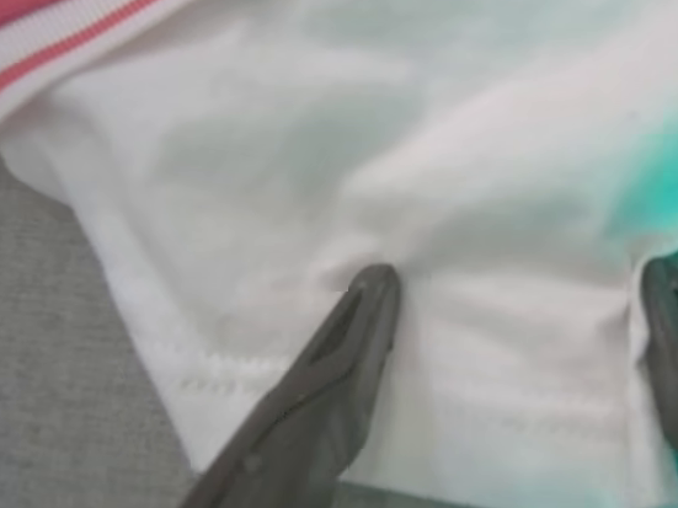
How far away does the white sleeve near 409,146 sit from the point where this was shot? About 10.0 centimeters
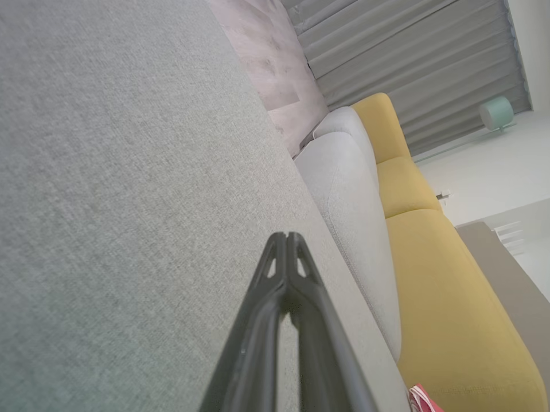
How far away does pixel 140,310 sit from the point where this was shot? About 12.8 centimeters
